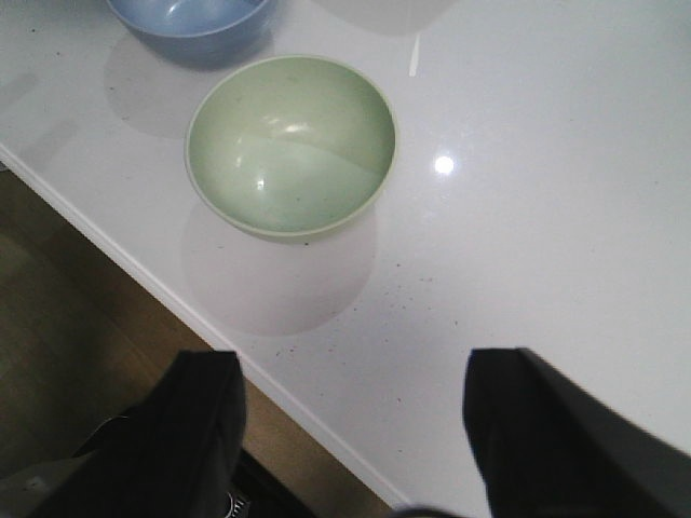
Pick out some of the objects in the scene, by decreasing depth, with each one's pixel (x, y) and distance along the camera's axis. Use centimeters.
blue bowl: [201, 15]; 45.2 cm
green bowl: [287, 146]; 38.2 cm

